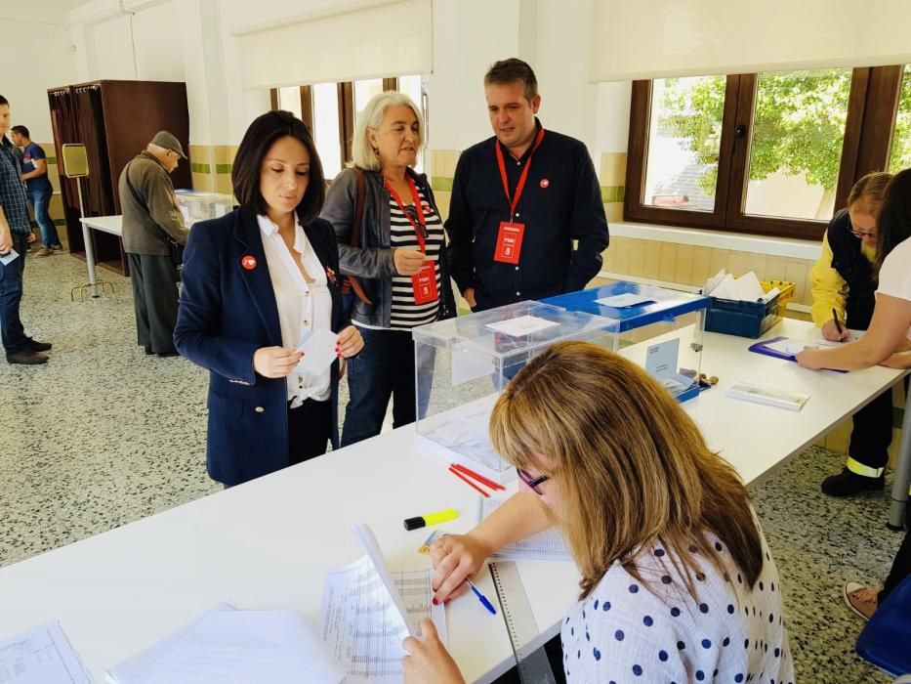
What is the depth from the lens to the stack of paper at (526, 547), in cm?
123.9
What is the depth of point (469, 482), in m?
1.509
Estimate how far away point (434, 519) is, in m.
1.338
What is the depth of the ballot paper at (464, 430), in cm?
170.3
